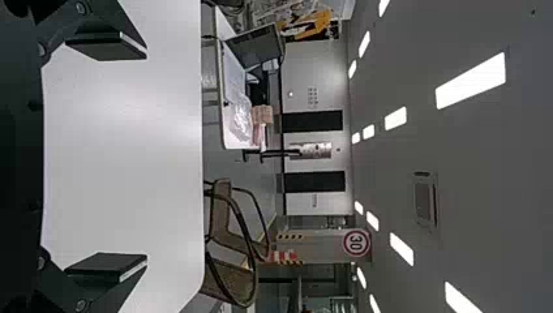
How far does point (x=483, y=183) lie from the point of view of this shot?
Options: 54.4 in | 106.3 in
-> 106.3 in
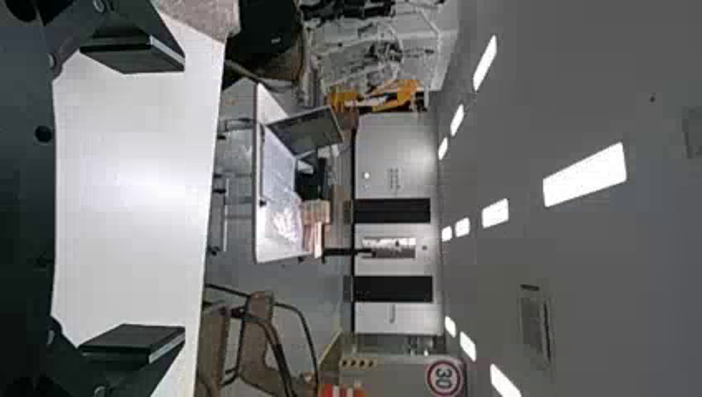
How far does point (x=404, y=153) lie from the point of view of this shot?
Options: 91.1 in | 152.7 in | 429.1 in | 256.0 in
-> 429.1 in
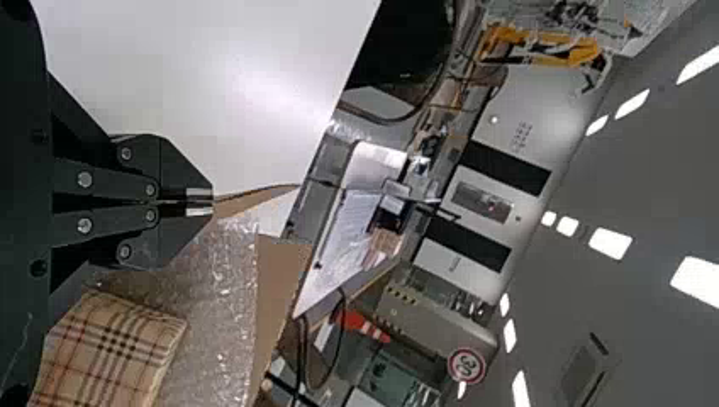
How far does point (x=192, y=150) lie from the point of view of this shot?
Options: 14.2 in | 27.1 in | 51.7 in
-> 14.2 in
